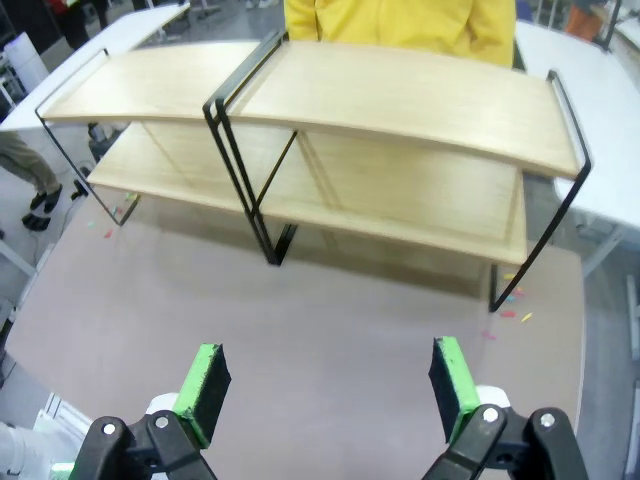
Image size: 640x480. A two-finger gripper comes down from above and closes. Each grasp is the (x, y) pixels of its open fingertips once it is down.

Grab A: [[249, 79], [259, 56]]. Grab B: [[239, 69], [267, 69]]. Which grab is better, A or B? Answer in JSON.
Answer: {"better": "B", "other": "too_narrow"}

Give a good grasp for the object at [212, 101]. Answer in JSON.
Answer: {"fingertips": [[242, 57], [277, 66]]}

